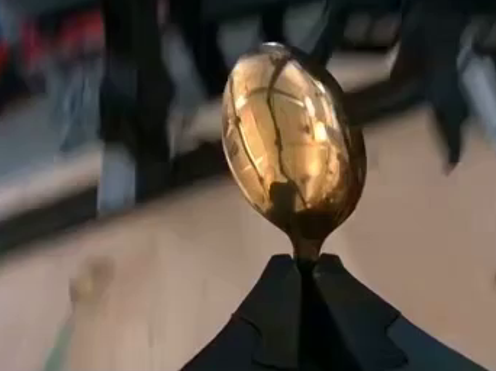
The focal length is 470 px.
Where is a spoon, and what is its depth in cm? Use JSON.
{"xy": [293, 145], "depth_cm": 9.9}
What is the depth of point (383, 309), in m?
0.08
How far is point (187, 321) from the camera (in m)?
0.43
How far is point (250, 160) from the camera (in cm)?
10.4
